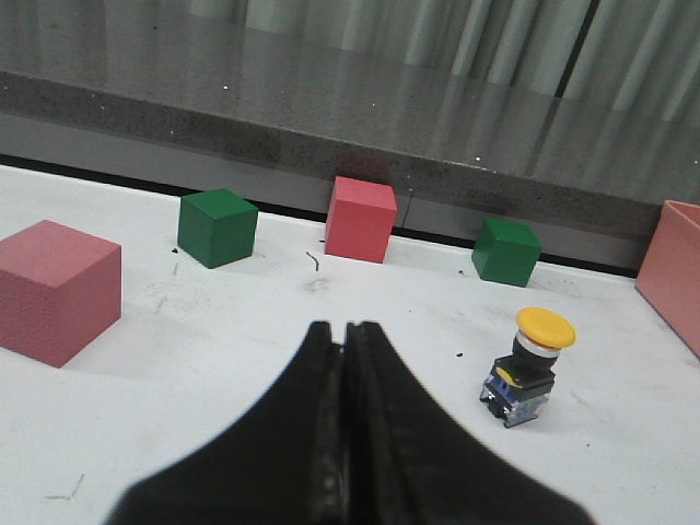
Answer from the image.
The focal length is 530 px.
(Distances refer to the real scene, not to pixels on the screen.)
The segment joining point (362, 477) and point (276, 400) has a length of 18 mm.
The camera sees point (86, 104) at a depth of 521 mm.
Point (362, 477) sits 83 mm from the camera.
